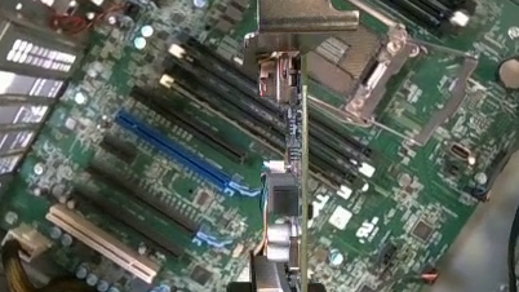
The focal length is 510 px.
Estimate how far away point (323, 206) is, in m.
0.352
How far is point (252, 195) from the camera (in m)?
0.345
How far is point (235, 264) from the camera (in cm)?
35.7
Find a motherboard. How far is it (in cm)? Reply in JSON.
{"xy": [154, 147], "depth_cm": 35.6}
